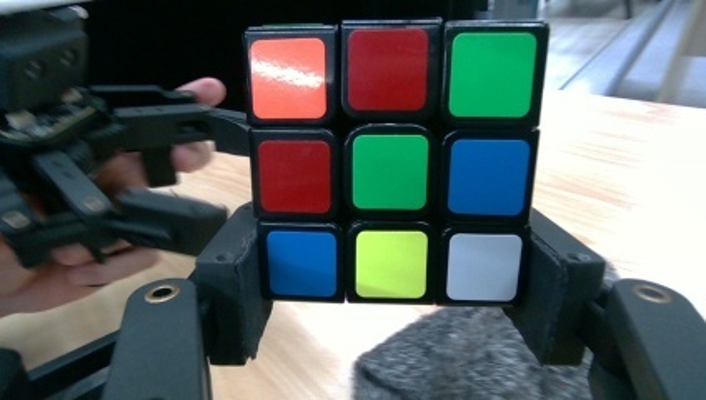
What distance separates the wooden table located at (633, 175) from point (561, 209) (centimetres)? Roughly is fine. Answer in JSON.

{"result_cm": 8}

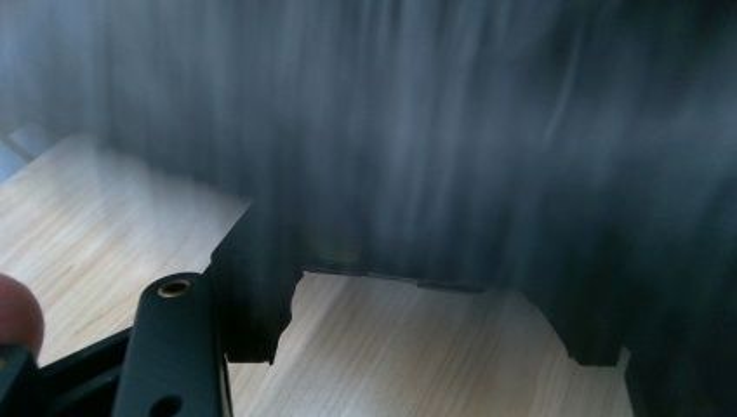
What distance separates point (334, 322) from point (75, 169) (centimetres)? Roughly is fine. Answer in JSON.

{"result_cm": 31}

